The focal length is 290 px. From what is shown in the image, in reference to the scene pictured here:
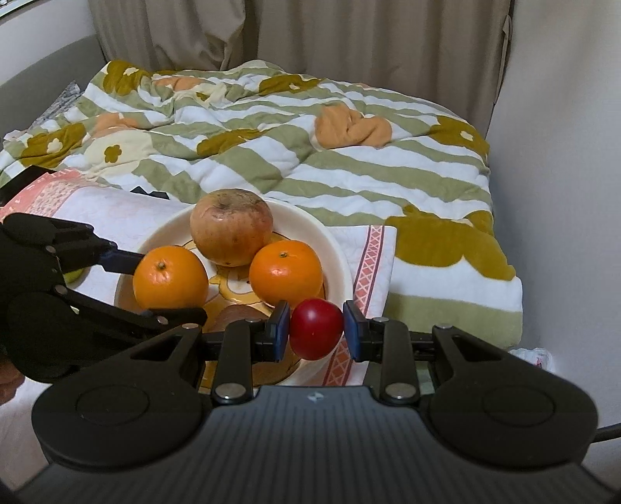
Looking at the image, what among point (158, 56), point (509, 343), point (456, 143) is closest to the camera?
point (509, 343)

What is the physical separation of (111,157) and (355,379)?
0.887 meters

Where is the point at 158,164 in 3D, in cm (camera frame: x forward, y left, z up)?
(67.5, 41.3, 19.7)

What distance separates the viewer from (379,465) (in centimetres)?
3.6

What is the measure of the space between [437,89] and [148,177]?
1209mm

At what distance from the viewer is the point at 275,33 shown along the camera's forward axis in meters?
1.072

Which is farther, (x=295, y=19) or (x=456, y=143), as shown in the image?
(x=295, y=19)

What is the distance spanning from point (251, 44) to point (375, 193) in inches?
42.09

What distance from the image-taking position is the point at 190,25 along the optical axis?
3.304 ft

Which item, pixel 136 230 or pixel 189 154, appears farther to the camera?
pixel 189 154

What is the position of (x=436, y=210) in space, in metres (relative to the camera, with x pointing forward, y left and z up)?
(0.585, -0.264, 0.062)

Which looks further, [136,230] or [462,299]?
[462,299]

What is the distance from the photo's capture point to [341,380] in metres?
0.193

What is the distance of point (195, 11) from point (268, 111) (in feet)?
2.610

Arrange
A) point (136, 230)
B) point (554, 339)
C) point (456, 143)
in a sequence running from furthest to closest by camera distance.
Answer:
point (456, 143)
point (554, 339)
point (136, 230)

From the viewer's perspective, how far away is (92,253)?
0.159 metres

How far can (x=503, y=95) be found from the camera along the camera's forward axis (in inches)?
32.87

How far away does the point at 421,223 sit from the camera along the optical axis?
1.493 ft

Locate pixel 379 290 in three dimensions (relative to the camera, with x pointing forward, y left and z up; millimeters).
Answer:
(254, -58, -46)

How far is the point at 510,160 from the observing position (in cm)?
78.7

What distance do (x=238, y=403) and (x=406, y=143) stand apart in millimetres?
803

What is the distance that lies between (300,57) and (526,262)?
1253mm

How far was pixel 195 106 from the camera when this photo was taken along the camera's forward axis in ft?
2.765
